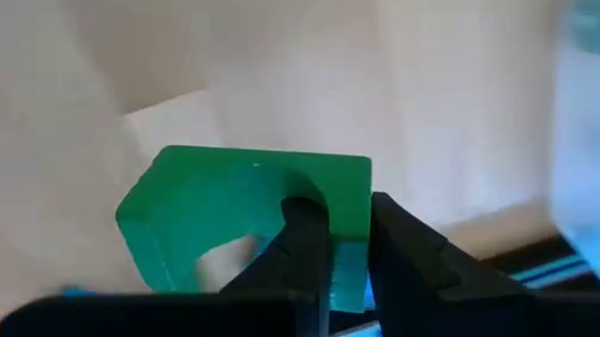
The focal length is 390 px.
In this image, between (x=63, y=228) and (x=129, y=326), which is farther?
(x=63, y=228)

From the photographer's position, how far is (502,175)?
251 millimetres

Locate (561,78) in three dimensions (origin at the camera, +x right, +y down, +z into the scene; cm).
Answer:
(15.2, -5.2, 22.1)

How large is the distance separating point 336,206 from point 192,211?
0.144 ft

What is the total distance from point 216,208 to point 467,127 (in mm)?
172

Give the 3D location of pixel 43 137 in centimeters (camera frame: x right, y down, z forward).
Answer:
(-13.0, -1.6, 19.9)

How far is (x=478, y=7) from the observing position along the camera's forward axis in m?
0.20

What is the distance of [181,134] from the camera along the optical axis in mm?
208

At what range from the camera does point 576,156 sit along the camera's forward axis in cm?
25.1

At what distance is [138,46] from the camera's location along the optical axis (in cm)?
18.3

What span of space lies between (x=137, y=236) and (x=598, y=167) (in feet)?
0.95

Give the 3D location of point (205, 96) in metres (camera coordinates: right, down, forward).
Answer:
(-0.048, -0.037, 0.200)

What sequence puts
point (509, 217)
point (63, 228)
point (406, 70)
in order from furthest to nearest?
point (509, 217)
point (63, 228)
point (406, 70)

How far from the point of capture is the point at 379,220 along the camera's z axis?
0.287ft

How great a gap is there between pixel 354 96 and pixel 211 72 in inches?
2.98

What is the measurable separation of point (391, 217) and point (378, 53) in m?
0.13

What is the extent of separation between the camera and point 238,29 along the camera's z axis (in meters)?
0.18

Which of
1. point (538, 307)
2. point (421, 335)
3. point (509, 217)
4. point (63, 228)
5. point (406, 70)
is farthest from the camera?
point (509, 217)

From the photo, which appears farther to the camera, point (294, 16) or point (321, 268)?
point (294, 16)

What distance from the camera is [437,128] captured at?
22.7 centimetres

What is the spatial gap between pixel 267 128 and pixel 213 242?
0.10 metres

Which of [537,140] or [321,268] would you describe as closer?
[321,268]

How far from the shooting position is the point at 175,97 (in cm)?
19.8
